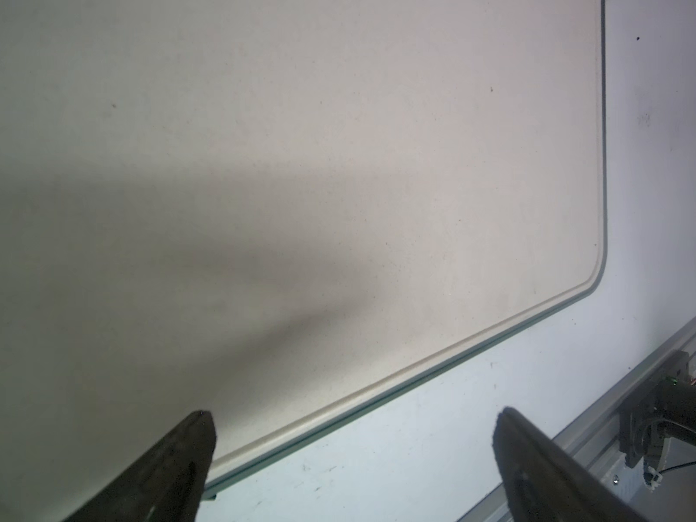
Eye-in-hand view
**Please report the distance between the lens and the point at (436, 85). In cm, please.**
About 16.0 cm.

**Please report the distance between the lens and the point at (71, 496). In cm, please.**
About 10.2 cm.

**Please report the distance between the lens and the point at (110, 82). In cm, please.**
About 9.8 cm.

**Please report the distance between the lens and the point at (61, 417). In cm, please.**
About 9.9 cm.

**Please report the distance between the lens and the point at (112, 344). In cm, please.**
About 10.4 cm.

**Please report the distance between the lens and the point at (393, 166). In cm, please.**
About 15.0 cm.

